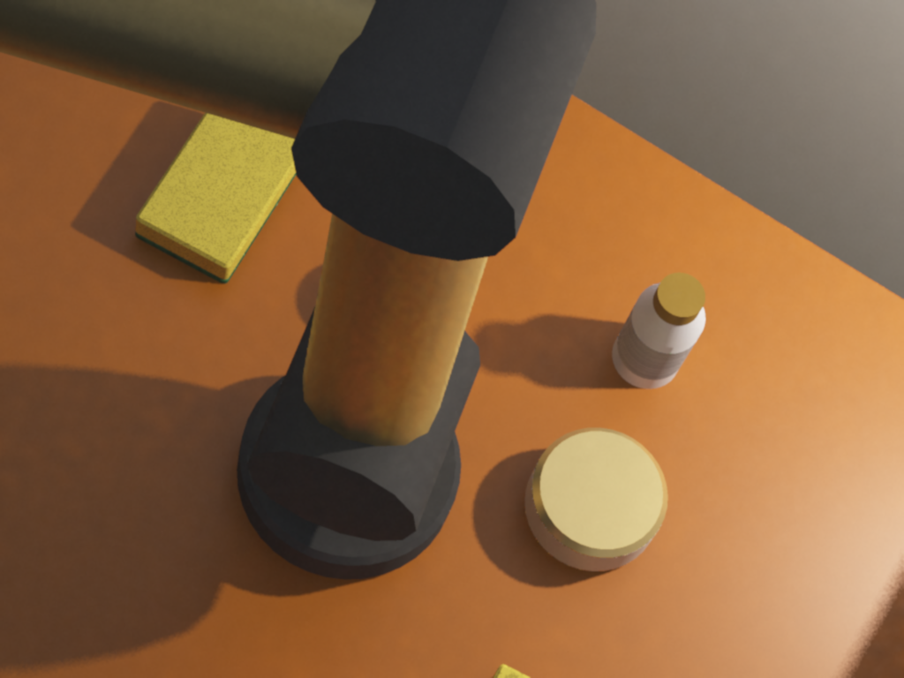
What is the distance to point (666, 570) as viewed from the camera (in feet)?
4.838

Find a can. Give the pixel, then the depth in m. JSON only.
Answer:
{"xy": [596, 499], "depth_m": 1.449}

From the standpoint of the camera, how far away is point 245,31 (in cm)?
101.9

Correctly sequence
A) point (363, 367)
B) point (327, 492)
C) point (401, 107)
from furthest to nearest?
point (327, 492)
point (363, 367)
point (401, 107)

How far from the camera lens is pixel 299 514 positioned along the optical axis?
1.389 meters

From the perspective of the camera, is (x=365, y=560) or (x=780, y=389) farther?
(x=780, y=389)

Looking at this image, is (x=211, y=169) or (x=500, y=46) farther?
(x=211, y=169)

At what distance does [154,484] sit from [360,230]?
1.437 ft

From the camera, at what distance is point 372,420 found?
1.279 metres

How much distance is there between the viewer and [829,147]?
6.195 feet

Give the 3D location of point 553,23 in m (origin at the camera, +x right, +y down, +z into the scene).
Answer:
(0.044, -0.135, 1.011)

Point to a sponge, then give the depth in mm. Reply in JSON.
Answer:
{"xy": [217, 195], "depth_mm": 1502}

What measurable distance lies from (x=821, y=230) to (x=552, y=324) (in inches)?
20.63

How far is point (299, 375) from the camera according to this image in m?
1.344

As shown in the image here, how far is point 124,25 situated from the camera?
40.77 inches

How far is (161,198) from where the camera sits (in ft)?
4.905

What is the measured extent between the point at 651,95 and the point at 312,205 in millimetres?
512

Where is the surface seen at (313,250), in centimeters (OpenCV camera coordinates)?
(-8.9, -5.7, 152.7)

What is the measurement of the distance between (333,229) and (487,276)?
15.63 inches
